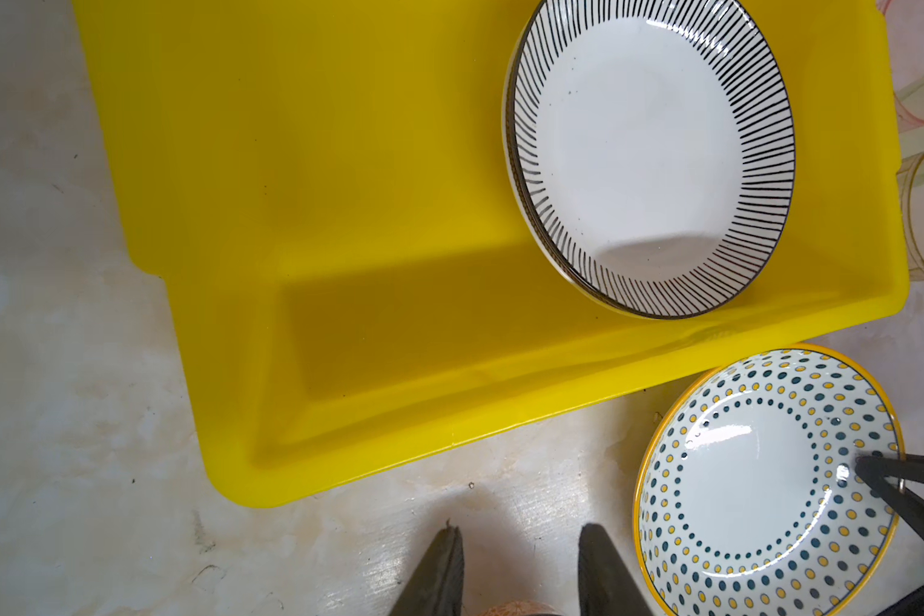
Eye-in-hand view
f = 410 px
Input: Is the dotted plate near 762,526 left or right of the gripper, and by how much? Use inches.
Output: Estimate: 7.8 in to the right.
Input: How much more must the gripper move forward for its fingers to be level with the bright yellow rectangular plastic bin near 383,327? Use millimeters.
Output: About 152 mm along the axis.
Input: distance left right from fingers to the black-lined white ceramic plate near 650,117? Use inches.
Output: 3.7 in to the right, approximately.
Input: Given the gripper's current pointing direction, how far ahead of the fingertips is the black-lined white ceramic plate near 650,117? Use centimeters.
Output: About 23.9 cm along the axis.
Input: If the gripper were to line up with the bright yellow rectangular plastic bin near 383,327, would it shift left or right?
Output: The bright yellow rectangular plastic bin near 383,327? left.
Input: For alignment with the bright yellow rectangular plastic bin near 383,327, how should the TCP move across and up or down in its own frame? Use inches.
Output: It's 2.9 in to the left and 0.8 in down in the gripper's frame.
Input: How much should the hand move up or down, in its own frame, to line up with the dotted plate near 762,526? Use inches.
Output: The up/down move of the end effector in its own frame that lines it up with the dotted plate near 762,526 is 7.5 in down.
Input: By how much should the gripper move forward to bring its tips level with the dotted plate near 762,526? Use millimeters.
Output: The dotted plate near 762,526 is 157 mm ahead.
